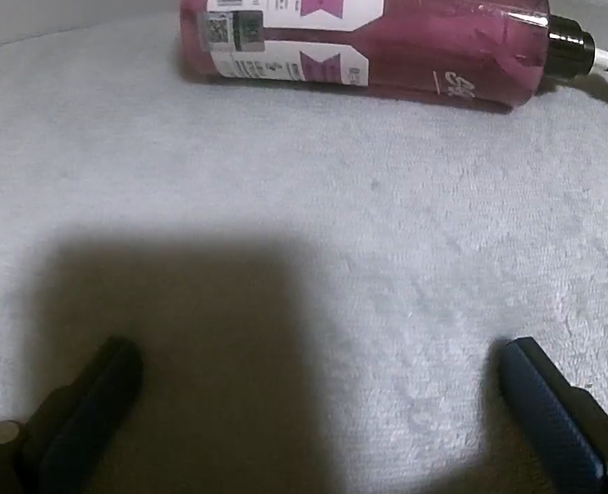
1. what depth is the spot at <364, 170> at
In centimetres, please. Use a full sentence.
The spot at <364, 170> is at a depth of 13.4 centimetres.
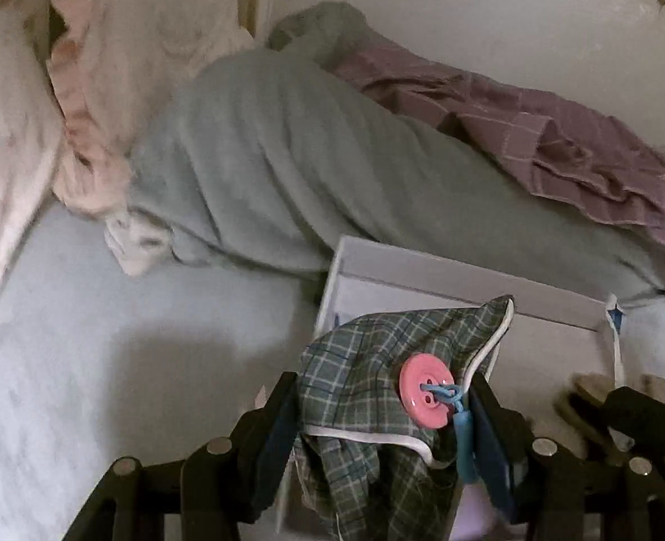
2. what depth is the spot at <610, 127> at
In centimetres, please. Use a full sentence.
The spot at <610, 127> is at a depth of 66.6 centimetres.
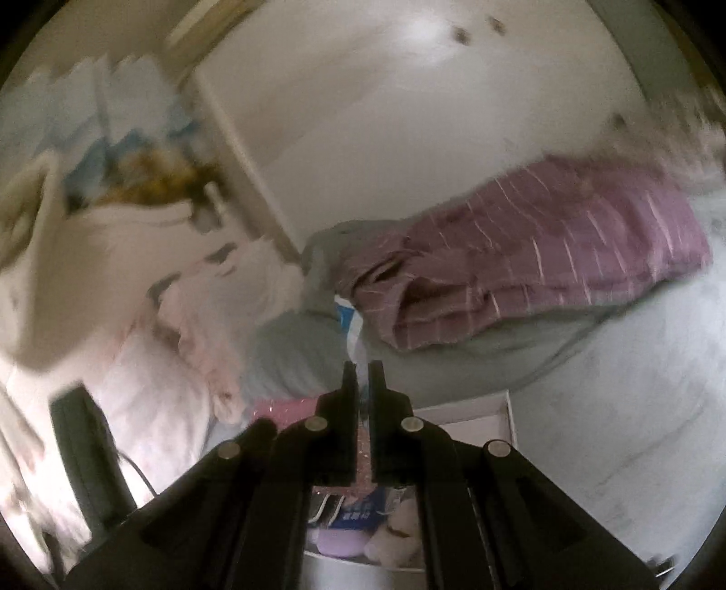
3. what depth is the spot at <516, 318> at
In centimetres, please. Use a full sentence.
The spot at <516, 318> is at a depth of 29.3 centimetres.
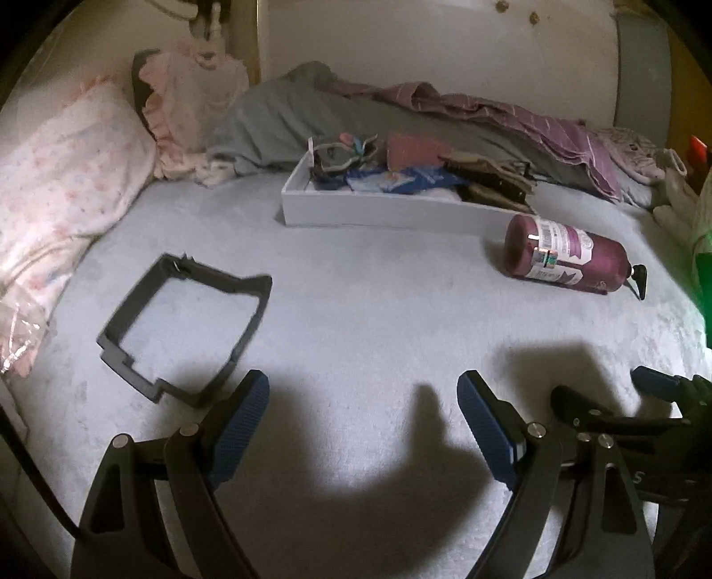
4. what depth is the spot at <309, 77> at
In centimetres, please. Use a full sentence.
The spot at <309, 77> is at a depth of 61.0 centimetres.
